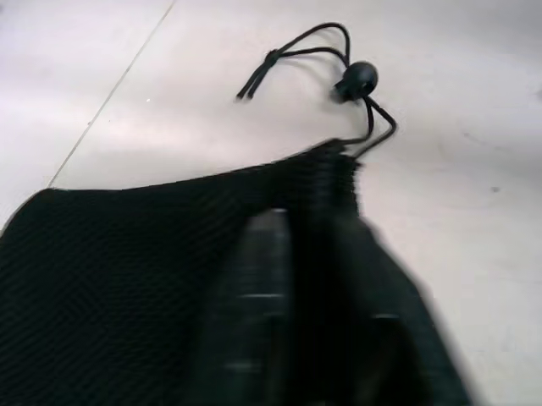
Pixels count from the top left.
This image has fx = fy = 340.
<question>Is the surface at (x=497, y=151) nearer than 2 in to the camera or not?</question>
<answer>no</answer>
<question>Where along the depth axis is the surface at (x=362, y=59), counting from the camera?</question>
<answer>15.6 cm</answer>
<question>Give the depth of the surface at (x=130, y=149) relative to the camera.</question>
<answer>15.5 cm</answer>
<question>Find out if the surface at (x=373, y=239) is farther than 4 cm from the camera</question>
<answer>yes</answer>
